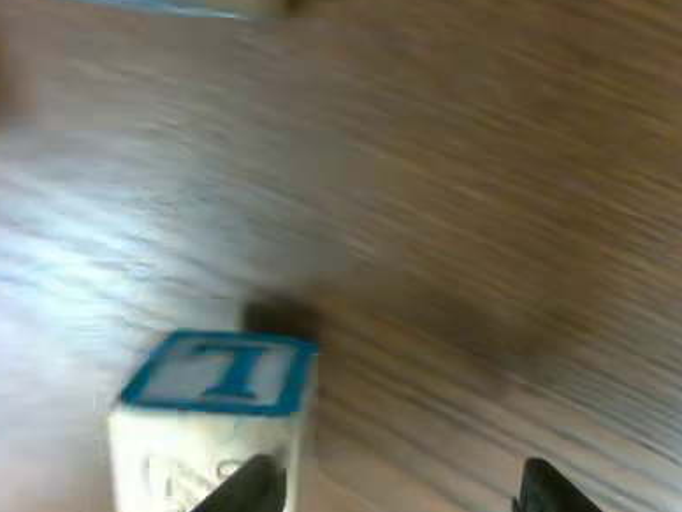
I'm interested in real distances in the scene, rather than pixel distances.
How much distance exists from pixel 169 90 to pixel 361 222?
0.153ft

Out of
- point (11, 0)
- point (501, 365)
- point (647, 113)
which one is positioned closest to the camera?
point (647, 113)

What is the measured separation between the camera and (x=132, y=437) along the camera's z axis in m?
0.100

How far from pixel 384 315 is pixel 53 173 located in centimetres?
8.2

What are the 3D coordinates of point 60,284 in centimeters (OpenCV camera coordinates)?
(-6.7, 0.7, 14.4)

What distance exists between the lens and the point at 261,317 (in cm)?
12.3

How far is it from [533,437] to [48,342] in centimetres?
12.1

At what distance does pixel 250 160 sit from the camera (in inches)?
4.48

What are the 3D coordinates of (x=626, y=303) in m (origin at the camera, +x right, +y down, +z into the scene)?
(0.048, 0.008, 0.092)

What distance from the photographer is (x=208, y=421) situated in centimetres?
9.6

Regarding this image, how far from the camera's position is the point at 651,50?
3.20 inches

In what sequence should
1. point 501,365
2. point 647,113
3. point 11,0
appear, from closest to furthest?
1. point 647,113
2. point 501,365
3. point 11,0

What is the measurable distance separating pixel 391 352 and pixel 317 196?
1.33 inches

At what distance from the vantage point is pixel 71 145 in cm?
13.1

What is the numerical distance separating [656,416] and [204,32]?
108 mm

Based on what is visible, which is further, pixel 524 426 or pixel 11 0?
pixel 11 0

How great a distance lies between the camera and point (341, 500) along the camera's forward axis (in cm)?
12.8

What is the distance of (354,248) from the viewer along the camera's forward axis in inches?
4.33

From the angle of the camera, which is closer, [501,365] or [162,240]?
[501,365]

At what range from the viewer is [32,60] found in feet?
0.422

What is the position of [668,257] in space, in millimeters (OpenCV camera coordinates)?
(53, 0, 87)

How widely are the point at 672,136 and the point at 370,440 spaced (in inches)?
3.22

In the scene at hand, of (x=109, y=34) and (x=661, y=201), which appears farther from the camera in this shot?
(x=109, y=34)
